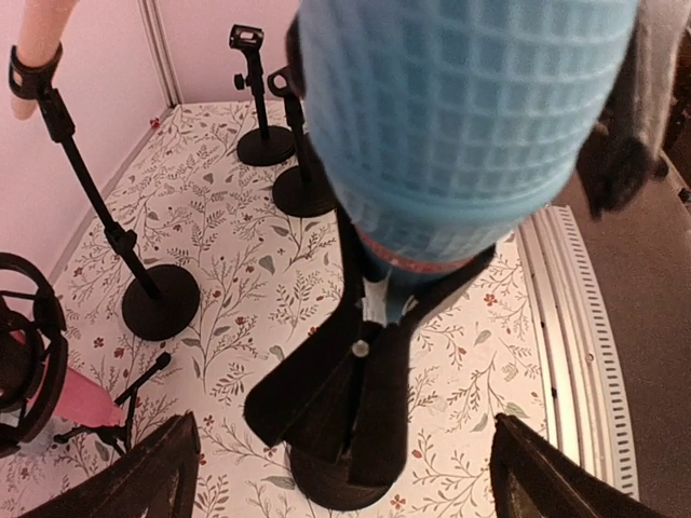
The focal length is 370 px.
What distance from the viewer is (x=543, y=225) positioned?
1.741 feet

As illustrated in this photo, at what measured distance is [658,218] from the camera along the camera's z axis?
21.60 inches

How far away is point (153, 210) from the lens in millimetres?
555

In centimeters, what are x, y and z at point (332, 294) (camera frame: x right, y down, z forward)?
(-1.3, 5.0, 45.9)

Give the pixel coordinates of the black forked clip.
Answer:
(356,394)

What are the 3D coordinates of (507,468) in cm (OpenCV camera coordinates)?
(4.4, 5.7, 8.0)

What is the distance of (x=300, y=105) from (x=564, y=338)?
17.96 inches

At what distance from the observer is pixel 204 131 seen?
69.7 cm

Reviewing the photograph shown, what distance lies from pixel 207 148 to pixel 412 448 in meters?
0.611

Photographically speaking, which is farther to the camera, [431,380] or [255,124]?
[255,124]

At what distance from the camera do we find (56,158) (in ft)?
1.570

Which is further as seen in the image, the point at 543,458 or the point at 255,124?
the point at 255,124

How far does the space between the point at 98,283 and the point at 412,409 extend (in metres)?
0.465

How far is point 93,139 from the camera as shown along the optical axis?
566 mm

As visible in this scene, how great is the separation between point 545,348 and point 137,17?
969 mm

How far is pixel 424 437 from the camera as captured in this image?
13.64 inches

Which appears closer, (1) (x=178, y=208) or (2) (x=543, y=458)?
(2) (x=543, y=458)

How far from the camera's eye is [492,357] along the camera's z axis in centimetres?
40.0
